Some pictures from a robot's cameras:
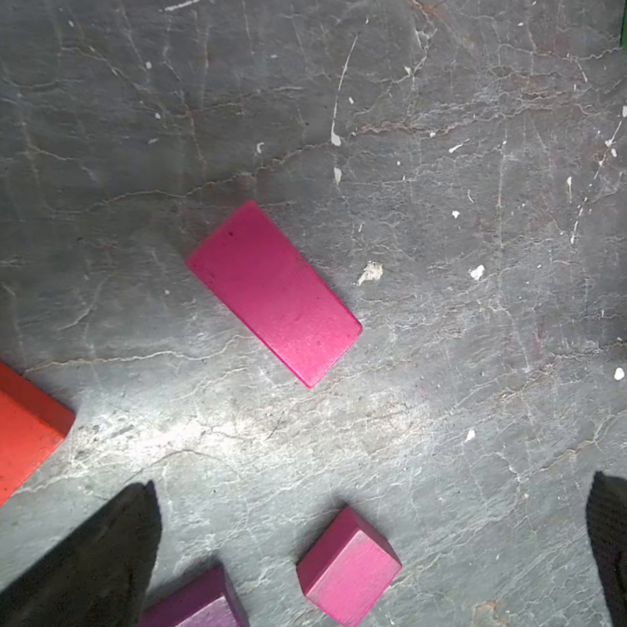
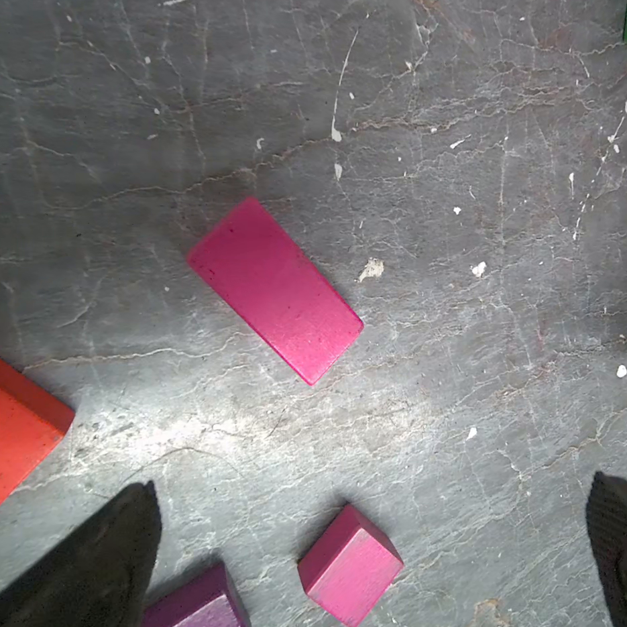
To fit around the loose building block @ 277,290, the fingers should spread 2.8 cm.
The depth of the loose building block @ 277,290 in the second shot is 15.1 cm.
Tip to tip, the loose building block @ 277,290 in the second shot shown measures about 6.0 cm.
